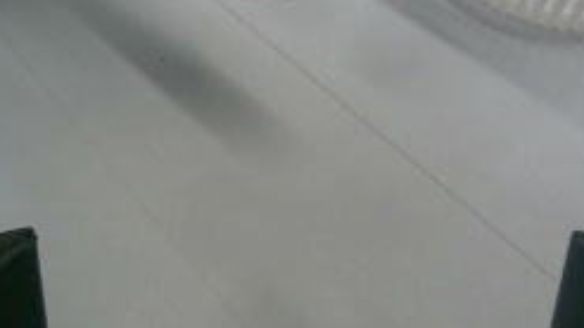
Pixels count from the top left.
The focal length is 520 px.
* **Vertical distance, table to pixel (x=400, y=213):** 0.0 cm
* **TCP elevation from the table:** 7.9 cm
